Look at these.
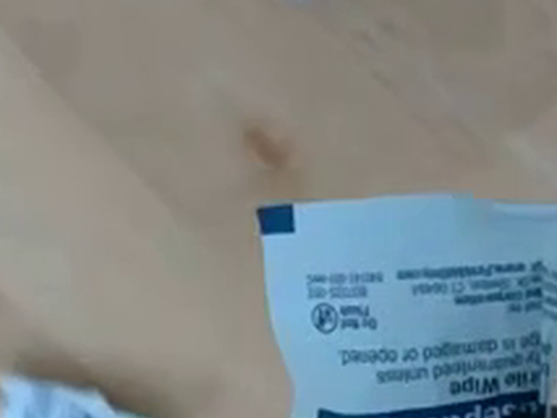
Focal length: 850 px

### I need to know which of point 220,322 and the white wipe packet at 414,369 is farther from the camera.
point 220,322

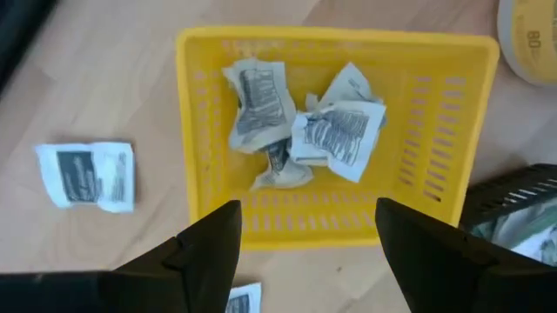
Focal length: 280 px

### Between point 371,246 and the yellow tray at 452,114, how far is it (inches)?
4.9 inches

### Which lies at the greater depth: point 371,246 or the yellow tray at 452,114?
point 371,246

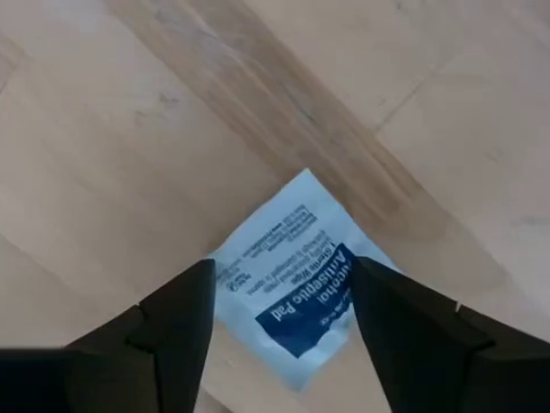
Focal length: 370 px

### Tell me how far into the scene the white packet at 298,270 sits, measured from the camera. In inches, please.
4.0 inches

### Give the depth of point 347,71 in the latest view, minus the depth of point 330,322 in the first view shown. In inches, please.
-1.3 inches

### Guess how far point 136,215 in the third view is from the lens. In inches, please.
3.8 inches

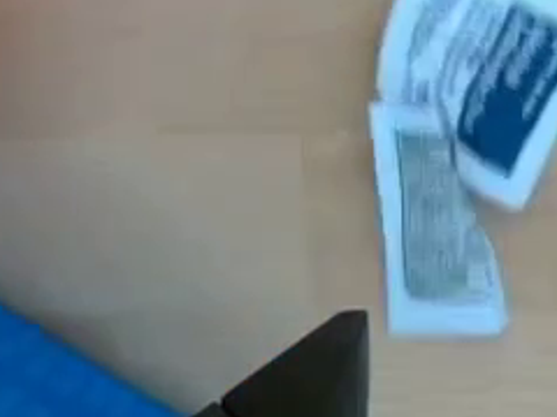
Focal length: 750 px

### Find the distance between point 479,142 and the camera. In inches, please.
6.7 inches

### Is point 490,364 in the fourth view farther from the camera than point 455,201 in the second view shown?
yes

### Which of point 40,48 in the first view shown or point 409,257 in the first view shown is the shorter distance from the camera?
point 409,257 in the first view shown

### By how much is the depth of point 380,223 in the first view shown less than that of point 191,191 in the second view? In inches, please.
0.8 inches

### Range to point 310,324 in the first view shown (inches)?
4.8 inches

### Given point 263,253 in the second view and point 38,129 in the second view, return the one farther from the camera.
point 263,253 in the second view

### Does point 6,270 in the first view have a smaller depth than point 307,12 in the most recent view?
no

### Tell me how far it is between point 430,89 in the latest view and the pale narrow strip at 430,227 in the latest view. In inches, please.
1.3 inches

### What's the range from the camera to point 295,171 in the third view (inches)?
3.7 inches

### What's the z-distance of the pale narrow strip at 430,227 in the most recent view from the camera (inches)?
6.9 inches

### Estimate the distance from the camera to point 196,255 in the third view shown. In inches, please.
4.0 inches

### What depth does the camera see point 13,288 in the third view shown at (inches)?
4.0 inches

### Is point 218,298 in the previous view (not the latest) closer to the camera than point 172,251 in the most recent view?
yes

